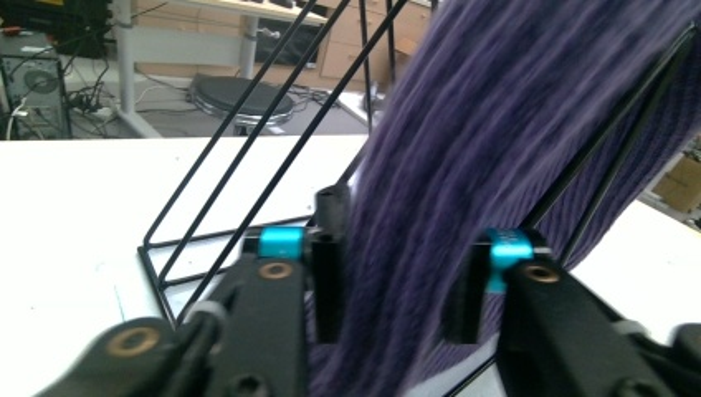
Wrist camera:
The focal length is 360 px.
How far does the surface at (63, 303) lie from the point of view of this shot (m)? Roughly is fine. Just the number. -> 0.18
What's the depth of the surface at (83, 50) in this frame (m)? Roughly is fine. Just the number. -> 2.19
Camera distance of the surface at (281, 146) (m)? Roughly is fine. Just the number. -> 0.39
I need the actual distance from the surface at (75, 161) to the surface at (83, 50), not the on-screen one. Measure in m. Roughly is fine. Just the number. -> 2.56
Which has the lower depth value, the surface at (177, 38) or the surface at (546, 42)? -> surface at (546, 42)
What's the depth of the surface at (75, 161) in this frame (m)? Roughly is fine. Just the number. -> 0.27
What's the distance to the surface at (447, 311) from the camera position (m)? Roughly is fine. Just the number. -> 0.09
